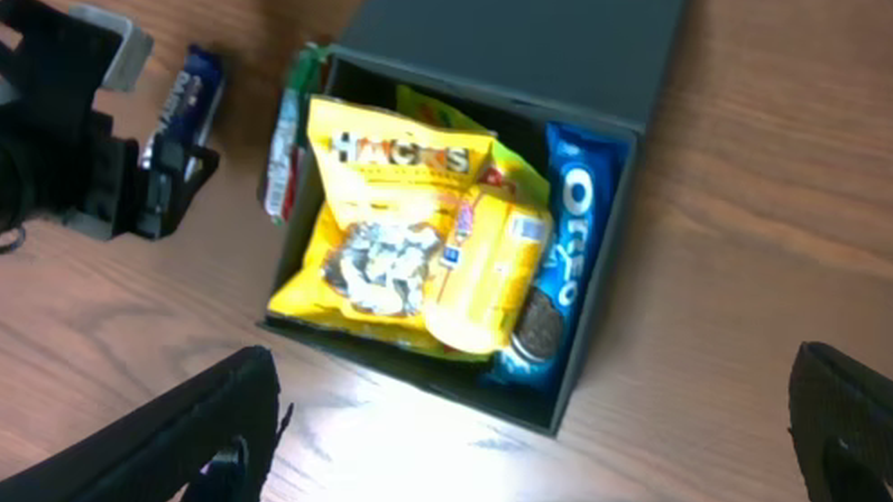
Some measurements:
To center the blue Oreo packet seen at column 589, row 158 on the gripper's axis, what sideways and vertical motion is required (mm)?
Right by 39 millimeters; down by 73 millimeters.
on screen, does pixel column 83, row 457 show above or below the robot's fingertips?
Below.
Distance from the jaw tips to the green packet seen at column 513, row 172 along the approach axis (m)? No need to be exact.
0.28 meters.
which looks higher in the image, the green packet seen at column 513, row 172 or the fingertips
The green packet seen at column 513, row 172.
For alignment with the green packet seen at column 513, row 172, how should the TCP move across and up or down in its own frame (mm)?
Left by 10 millimeters; down by 85 millimeters.
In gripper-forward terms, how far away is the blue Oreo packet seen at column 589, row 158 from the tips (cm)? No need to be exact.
27 centimeters.
